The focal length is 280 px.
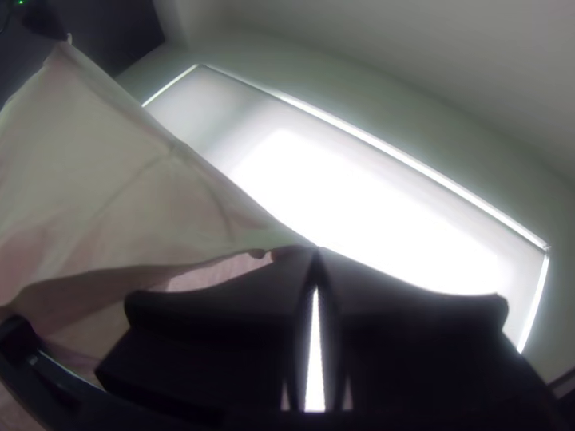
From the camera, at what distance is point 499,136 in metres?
0.85

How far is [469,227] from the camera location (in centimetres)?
77.0

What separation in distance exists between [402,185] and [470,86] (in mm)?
504

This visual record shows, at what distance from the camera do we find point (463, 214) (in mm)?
792

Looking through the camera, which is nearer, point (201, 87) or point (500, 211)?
point (500, 211)

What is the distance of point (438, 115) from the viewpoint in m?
0.94

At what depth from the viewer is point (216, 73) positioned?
3.970ft

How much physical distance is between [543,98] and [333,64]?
944 millimetres

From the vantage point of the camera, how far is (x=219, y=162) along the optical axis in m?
0.99

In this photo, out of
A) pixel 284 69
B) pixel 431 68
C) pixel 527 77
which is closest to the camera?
pixel 527 77

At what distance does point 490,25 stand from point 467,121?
44.8 cm

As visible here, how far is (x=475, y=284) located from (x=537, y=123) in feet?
2.18

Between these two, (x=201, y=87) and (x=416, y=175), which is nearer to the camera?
(x=416, y=175)

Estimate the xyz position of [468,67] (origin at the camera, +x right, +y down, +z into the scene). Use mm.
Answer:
(662, -537, 740)

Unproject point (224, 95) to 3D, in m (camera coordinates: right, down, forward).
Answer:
(-0.299, -0.533, 1.136)

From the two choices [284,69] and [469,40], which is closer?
[469,40]

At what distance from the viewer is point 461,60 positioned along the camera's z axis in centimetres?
73.7

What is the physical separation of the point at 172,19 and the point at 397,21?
137.5 cm

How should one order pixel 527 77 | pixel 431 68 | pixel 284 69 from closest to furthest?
pixel 527 77
pixel 431 68
pixel 284 69

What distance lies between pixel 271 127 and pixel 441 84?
721mm

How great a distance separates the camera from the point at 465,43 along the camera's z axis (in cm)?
67.3

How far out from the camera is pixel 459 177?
83.3 centimetres

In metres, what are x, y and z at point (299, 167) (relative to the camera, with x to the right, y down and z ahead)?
(0.039, -0.167, 0.939)
